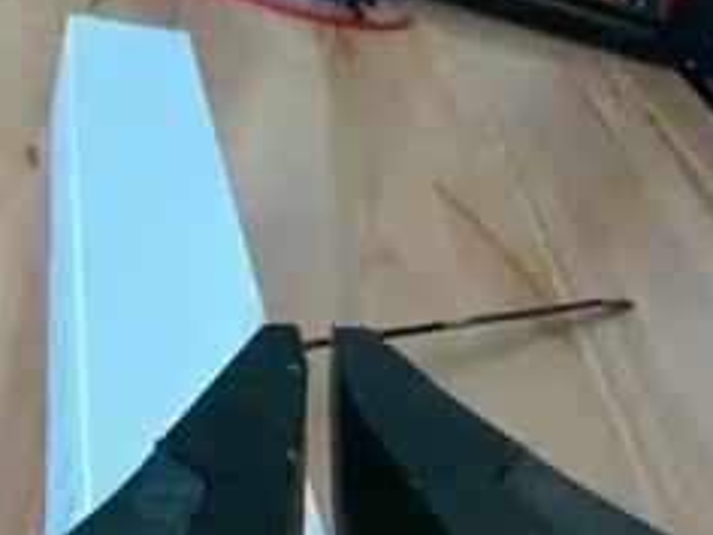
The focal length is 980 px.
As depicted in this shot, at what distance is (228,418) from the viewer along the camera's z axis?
80 millimetres

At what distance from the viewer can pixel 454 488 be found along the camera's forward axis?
0.071 metres

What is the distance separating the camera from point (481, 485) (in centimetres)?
7.2

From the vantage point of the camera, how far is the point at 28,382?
0.261 meters

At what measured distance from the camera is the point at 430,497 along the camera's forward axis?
7.0cm

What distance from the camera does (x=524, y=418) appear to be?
330mm

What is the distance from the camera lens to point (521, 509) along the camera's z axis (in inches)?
2.69

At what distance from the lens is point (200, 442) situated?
0.076 m
